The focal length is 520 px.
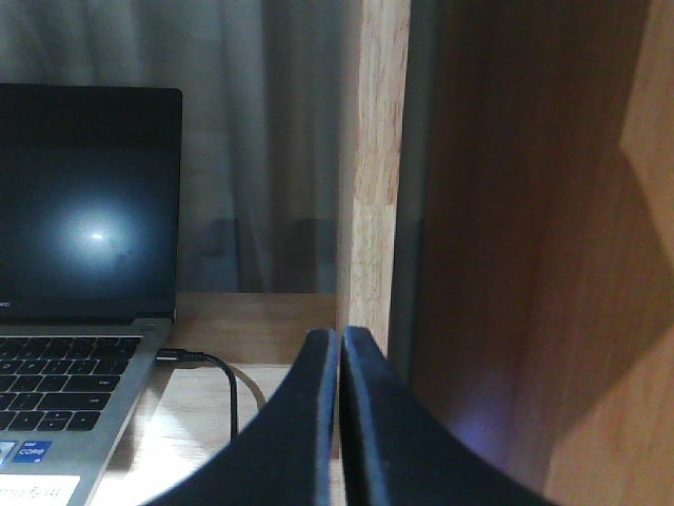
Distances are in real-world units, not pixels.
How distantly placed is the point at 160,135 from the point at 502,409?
0.41m

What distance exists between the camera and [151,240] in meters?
0.51

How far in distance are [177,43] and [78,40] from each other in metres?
0.10

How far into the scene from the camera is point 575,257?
0.34 m

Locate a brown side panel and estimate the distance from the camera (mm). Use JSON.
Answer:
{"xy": [537, 233], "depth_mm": 390}

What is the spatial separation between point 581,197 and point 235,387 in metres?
0.29

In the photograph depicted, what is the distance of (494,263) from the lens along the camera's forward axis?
465mm

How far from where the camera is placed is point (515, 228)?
0.42m

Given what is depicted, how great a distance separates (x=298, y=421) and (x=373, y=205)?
170 millimetres

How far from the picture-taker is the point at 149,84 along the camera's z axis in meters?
0.56

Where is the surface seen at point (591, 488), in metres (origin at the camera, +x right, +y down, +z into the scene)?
(0.162, 0.161, 0.338)

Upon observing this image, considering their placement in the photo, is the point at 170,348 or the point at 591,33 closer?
the point at 591,33

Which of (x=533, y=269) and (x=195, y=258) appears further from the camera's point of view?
(x=195, y=258)

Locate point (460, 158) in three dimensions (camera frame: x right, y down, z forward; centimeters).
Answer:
(13.1, -8.3, 55.5)

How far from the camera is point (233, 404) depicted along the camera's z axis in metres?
0.40

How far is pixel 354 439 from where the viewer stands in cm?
8.0

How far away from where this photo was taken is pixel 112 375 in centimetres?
41.2

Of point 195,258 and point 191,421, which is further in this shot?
point 195,258
